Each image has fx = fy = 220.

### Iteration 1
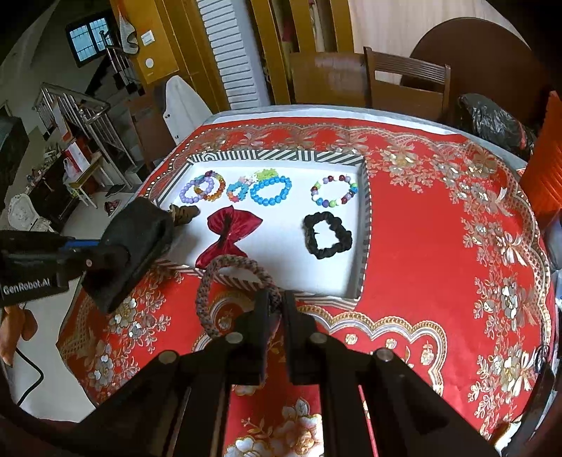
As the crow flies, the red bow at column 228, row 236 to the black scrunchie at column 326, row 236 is 124 millimetres.

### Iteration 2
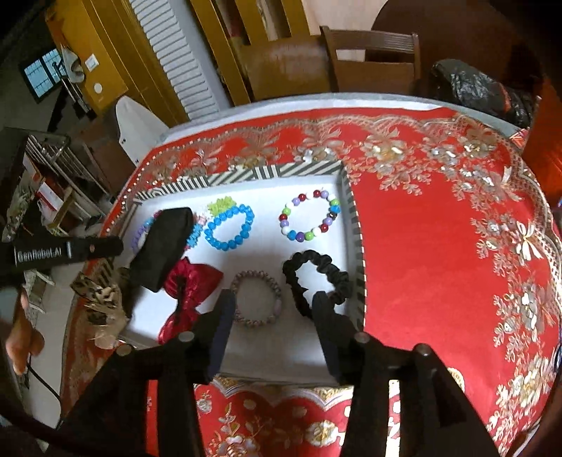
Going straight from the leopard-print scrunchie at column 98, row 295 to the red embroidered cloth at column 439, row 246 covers 365 millimetres.
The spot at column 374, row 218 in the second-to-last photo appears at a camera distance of 269 millimetres.
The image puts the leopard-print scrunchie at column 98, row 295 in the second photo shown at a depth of 164 millimetres.
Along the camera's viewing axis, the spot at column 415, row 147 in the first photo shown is 347 millimetres out.
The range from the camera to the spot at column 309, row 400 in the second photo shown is 145 millimetres.
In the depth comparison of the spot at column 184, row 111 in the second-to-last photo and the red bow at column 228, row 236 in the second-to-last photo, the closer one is the red bow at column 228, row 236 in the second-to-last photo.
